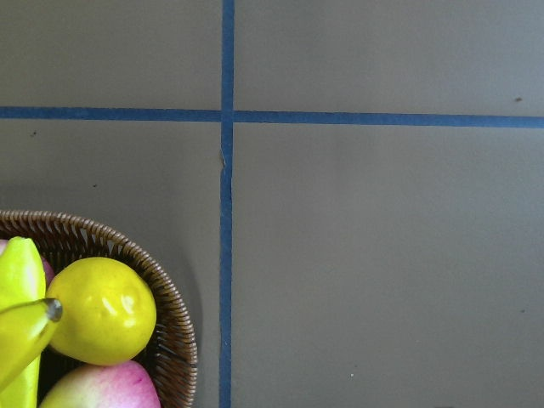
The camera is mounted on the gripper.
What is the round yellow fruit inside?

A brown woven basket.

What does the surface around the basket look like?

It is a plain grey-brown surface with strips of blue tape across it.

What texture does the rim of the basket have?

The rim has a woven, wicker-like texture.

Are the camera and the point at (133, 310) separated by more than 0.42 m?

Nope

